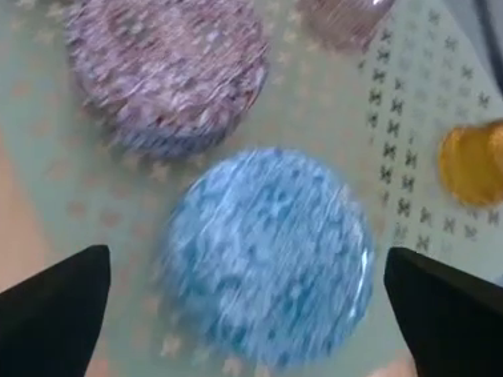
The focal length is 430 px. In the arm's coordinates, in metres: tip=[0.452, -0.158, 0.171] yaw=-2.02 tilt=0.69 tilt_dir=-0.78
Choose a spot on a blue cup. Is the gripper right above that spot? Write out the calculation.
Blue cup: pixel (269, 255)
Where the gripper would land: (247, 268)
Offset right in the image ≈ 0.006 m
Offset up in the image ≈ 0.004 m
Image right, in the arm's axes = (cos(yaw), sin(yaw)) = (cos(-2.02), sin(-2.02)) = (-0.434, -0.901)
Image up, in the arm's axes = (-sin(yaw), cos(yaw)) = (0.901, -0.434)
Move = offset right × image right + offset up × image up = 0.006 × (-0.434, -0.901) + 0.004 × (0.901, -0.434) = (0.001, -0.007) m
Goal = tip + move = (0.452, -0.158) + (0.001, -0.007) = (0.453, -0.165) m
Length of the move = √(0.001² + (-0.007)²) = 0.007 m
Lined up (within 0.02 m)? 0.007 < 0.02, so yes
